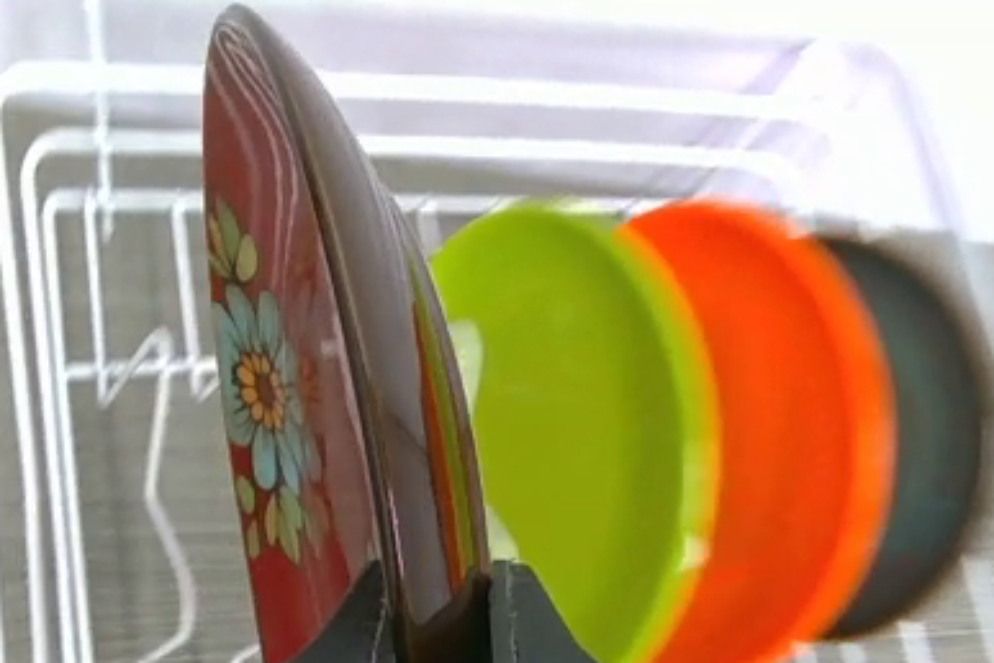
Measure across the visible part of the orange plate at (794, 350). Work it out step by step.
True span ≈ 12.7 cm
Opposite edges: (752, 213), (778, 662)
Apparent span = √((778 − 752)² + (662 − 213)²) = 450 px
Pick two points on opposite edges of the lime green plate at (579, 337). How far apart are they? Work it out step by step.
True span ≈ 12.6 cm
Opposite edges: (547, 207), (646, 661)
Apparent span = √((646 − 547)² + (661 − 207)²) = 465 px
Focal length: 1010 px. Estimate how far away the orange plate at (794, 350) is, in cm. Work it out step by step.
Depth = focal length × true span / apparent span = 1010 × 12.7 / 450 = 28.5 cm
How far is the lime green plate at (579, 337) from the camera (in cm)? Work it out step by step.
Depth = focal length × true span / apparent span = 1010 × 12.6 / 465 = 27.4 cm
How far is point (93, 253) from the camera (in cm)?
35.0
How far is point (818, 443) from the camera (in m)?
0.265
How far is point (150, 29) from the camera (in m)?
0.325
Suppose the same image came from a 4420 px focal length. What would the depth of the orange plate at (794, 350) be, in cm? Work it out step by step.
Depth = focal length × true span / apparent span = 4420 × 12.7 / 450 = 124.7 cm
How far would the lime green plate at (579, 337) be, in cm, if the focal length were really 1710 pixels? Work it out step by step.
Depth = focal length × true span / apparent span = 1710 × 12.6 / 465 = 46.3 cm
